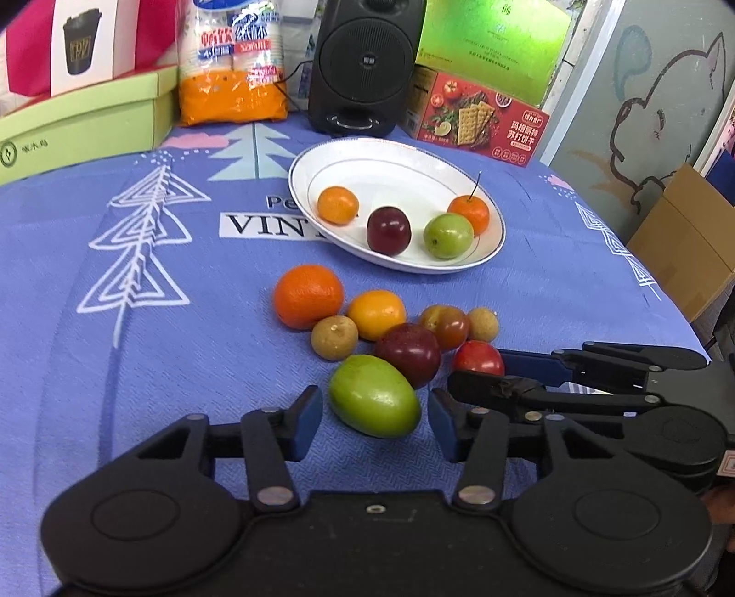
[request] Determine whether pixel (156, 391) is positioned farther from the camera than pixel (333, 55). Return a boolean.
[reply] false
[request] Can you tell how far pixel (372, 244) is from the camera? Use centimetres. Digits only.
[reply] 24.7
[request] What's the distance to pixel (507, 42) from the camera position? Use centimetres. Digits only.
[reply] 37.2
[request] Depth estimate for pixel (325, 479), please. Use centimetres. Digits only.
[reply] 14.1
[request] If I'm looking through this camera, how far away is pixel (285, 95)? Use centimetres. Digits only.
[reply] 37.0
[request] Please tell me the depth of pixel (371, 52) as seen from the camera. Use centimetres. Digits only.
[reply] 31.7
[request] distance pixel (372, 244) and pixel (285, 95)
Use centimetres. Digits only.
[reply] 29.1
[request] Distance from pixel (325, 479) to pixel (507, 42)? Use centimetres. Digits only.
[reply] 59.1
